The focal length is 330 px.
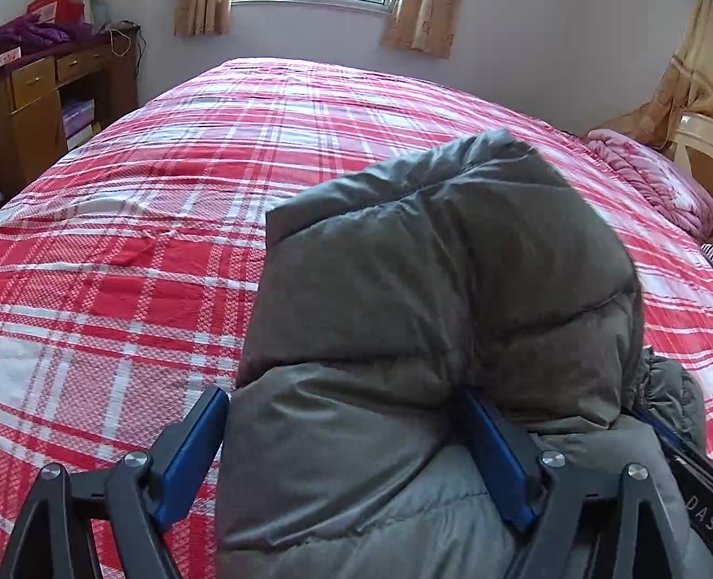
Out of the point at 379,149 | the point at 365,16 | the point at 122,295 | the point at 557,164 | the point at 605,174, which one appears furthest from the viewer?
the point at 365,16

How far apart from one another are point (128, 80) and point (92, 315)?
221.8cm

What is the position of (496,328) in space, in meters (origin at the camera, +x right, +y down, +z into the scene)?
(0.049, 0.013, 0.109)

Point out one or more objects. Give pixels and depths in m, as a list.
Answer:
- bed [94,280]: 0.161 m
- grey jacket [445,306]: 0.106 m

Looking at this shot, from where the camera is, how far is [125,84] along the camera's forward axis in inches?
54.28

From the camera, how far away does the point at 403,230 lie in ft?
0.364

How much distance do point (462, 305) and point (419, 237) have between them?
2.7 centimetres

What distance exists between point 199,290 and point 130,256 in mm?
64

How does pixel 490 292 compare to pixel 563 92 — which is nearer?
pixel 490 292

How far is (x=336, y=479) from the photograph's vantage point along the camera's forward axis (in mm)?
78

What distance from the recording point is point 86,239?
0.610 feet

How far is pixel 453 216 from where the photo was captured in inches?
4.41

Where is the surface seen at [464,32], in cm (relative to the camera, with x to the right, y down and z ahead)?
(69.3, -159.3, 152.3)

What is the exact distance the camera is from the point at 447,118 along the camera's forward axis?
66.1cm

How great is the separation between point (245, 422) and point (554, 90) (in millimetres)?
2607

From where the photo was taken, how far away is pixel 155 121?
0.393 m

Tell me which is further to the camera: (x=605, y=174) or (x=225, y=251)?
(x=605, y=174)

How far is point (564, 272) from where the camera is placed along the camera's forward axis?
0.338 feet
